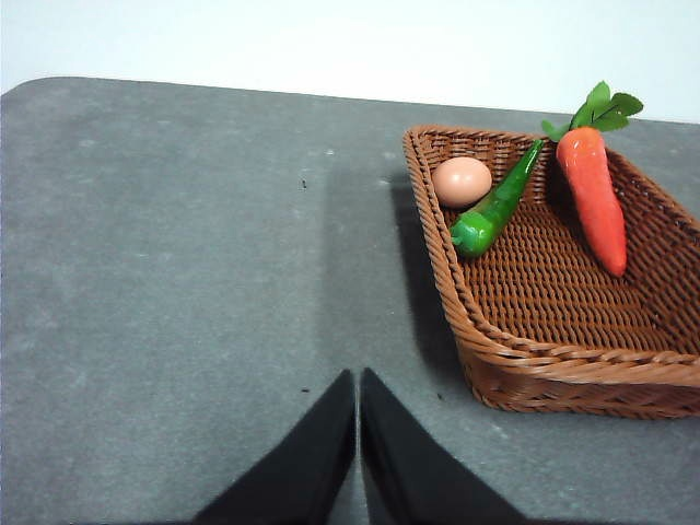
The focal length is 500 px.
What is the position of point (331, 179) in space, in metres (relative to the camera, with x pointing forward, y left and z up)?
(0.493, 0.026, 0.083)

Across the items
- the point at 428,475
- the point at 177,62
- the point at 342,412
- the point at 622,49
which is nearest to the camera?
the point at 428,475

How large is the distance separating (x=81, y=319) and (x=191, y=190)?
177 millimetres

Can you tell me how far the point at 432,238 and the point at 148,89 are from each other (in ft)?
1.769

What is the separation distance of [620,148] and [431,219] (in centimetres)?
48.3

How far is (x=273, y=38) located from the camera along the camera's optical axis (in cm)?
67.2

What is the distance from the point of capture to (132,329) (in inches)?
11.62

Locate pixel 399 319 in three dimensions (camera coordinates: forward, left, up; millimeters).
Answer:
(328, -27, -38)

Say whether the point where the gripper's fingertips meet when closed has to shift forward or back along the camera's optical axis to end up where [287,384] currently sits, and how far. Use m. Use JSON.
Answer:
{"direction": "forward", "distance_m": 0.150}

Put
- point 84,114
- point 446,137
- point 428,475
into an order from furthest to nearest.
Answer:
point 84,114 > point 446,137 > point 428,475

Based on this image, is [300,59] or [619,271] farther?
[300,59]

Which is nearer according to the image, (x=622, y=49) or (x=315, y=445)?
(x=315, y=445)

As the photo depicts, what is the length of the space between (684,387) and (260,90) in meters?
0.635

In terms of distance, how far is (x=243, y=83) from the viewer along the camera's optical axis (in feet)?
2.305

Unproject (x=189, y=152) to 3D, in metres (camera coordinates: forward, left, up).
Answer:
(0.510, 0.173, 0.113)

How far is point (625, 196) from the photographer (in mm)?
412

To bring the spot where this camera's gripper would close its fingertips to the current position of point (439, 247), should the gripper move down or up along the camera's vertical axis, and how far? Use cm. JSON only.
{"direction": "up", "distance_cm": 3.8}

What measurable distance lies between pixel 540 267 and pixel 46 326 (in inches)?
13.11

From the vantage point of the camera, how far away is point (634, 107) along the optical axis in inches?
16.78

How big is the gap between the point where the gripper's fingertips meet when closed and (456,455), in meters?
0.149

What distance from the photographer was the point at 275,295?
335 mm

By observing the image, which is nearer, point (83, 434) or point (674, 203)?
point (83, 434)

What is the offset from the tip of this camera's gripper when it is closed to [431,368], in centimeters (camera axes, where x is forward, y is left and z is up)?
(17.2, -4.2, -3.3)

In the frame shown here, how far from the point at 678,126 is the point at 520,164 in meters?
0.513

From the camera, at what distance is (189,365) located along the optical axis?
0.277 m

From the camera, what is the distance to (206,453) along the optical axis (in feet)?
0.770

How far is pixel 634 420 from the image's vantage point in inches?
10.98
